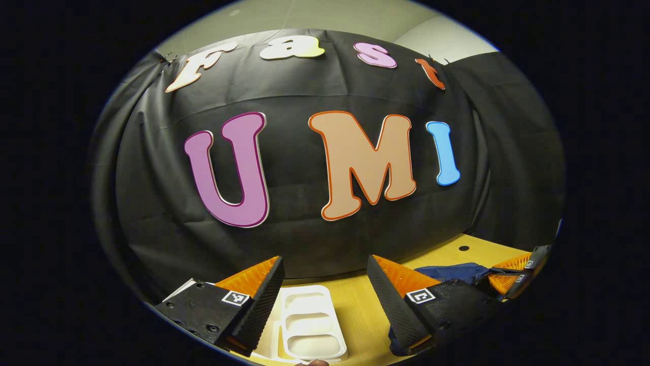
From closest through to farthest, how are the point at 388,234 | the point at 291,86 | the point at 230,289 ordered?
the point at 230,289
the point at 291,86
the point at 388,234

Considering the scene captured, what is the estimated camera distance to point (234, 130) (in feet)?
0.964

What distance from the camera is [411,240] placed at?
510mm

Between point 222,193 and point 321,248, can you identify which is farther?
point 321,248

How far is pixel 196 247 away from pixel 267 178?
1.328ft

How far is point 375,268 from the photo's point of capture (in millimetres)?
115

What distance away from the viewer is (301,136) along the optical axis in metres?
0.390

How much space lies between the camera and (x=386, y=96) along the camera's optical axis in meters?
0.419

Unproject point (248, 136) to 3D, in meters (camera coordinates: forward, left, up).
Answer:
(0.290, 0.153, 0.114)

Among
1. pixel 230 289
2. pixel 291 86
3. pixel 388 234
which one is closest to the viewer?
pixel 230 289

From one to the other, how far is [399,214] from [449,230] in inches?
14.10

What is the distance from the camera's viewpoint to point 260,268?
11.0cm

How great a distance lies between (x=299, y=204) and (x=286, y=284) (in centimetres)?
36.6

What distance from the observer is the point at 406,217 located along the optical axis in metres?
0.481

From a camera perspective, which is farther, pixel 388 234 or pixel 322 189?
pixel 388 234

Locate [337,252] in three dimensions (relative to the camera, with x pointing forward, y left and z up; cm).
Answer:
(46.7, -4.2, -23.4)

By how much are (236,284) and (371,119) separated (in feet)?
1.589

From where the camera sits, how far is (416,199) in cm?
48.0

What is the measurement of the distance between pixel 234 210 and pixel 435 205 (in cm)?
66.5

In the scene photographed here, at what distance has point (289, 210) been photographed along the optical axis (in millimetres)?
414

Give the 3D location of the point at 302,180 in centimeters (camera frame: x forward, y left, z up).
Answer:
(40.5, 5.4, 1.8)

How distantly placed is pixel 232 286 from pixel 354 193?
383 mm

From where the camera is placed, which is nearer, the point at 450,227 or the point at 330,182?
the point at 330,182
